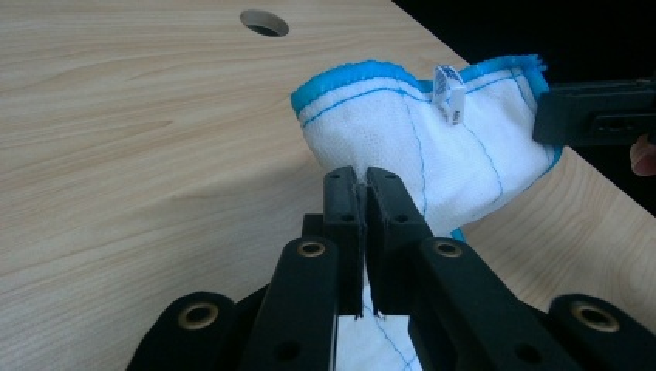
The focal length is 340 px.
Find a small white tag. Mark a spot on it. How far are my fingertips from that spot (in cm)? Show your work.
Where the fingertips would meet: at (356, 208), depth ≈ 11.4 cm
Small white tag: at (447, 81), depth ≈ 13.3 cm
Ahead = object depth - fingertip depth = 13.3 - 11.4 = 1.9 cm
Right of the fingertips ≈ 3.8 cm
Down from the fingertips ≈ -4.9 cm
Distance = √(ahead² + right² + down²) = √(1.9² + 3.8² + (-4.9)²) = 6.5 cm
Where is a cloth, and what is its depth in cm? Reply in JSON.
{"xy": [466, 164], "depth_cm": 13.3}
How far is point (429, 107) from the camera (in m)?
0.132
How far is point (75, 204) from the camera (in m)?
0.167
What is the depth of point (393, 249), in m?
0.075
